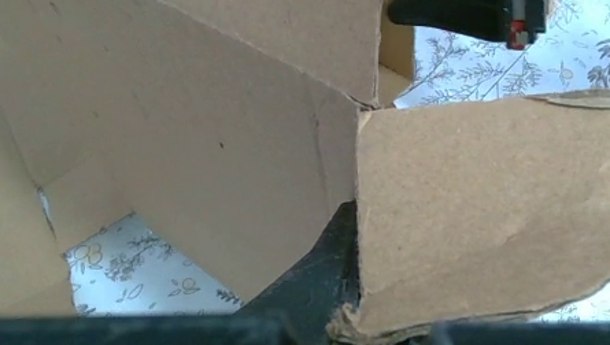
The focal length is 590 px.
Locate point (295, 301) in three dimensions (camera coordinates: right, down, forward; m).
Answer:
(-0.001, 0.018, 0.085)

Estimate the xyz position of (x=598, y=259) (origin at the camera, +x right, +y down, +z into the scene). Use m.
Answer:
(0.040, 0.012, 0.076)

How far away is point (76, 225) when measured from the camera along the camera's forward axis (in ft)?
1.33

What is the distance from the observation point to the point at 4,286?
391mm

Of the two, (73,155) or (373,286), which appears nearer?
(373,286)

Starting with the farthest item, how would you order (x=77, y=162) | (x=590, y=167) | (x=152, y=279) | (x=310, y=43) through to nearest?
1. (x=77, y=162)
2. (x=152, y=279)
3. (x=310, y=43)
4. (x=590, y=167)

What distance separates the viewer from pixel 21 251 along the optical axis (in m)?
0.40

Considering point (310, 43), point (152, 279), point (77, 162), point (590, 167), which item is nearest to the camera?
point (590, 167)

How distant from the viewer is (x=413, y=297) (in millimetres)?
83

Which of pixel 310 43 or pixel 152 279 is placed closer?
pixel 310 43

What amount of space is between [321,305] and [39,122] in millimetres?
404

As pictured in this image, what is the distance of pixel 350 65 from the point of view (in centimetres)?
10.8

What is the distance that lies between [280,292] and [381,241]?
0.65 inches

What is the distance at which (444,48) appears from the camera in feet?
1.52

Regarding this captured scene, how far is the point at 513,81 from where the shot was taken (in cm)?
45.0

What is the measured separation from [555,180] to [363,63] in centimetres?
4.1

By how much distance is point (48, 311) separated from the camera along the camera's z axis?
1.257 feet

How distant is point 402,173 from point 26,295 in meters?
0.36

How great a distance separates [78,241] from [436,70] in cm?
28.2

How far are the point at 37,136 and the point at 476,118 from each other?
402 mm

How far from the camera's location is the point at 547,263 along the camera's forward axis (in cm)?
7.7

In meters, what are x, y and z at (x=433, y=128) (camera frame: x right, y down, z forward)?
(0.020, -0.007, 0.091)

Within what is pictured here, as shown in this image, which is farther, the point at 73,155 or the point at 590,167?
the point at 73,155
